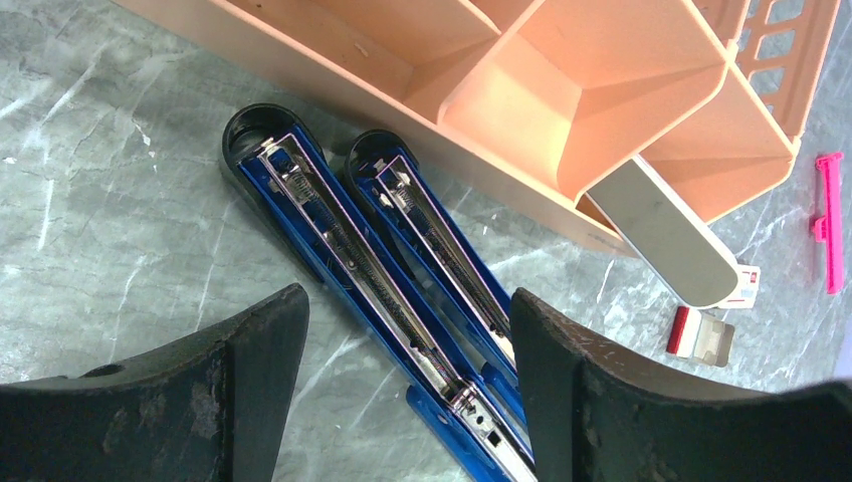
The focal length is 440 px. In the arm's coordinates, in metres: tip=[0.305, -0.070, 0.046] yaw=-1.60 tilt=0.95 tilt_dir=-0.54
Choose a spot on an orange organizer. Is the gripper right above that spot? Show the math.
Orange organizer: at (527, 89)
Going straight down, the gripper lands at: (381, 285)
Gap right in the picture ≈ 0.068 m
Gap up in the picture ≈ 0.081 m
Picture right, in the arm's axes = (cos(yaw), sin(yaw)) = (cos(-1.60), sin(-1.60)) = (-0.029, -1.000)
Picture up, in the arm's axes = (-sin(yaw), cos(yaw)) = (1.000, -0.029)
Move = gap right × picture right + gap up × picture up = 0.068 × (-0.029, -1.000) + 0.081 × (1.000, -0.029) = (0.079, -0.070) m
Goal = tip + move = (0.305, -0.070) + (0.079, -0.070) = (0.384, -0.140) m
Length of the move = √(0.079² + (-0.070)²) = 0.106 m
Lined up (within 0.02 m)? 0.106 ≥ 0.02, so no
